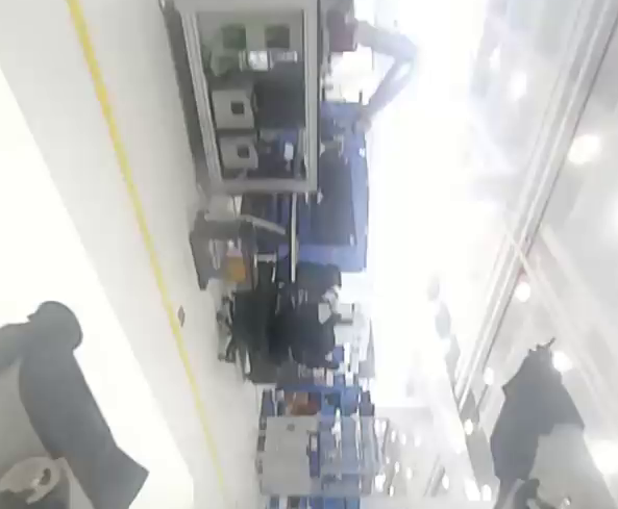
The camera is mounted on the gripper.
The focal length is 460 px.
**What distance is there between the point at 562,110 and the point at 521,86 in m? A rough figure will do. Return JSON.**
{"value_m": 0.8}

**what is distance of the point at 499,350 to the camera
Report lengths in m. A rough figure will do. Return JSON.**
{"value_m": 6.1}

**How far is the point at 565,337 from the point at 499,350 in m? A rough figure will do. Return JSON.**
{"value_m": 1.3}

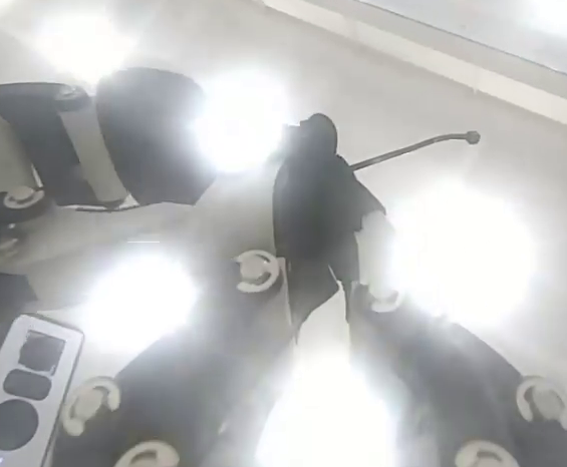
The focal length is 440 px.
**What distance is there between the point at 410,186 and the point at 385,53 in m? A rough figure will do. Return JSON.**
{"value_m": 1.3}

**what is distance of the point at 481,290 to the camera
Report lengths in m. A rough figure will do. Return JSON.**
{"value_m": 4.1}

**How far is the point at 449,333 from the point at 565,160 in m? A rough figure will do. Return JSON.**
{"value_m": 4.6}

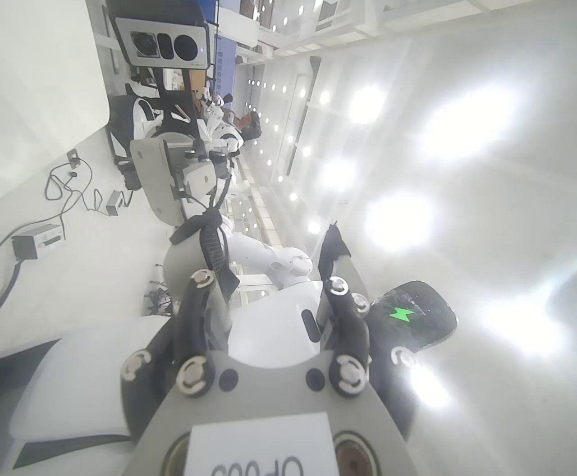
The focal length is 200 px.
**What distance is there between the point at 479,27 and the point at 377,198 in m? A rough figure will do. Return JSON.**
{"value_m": 2.6}

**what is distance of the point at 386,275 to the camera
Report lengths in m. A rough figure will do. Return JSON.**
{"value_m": 3.9}

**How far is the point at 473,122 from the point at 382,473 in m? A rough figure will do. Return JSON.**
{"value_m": 4.3}

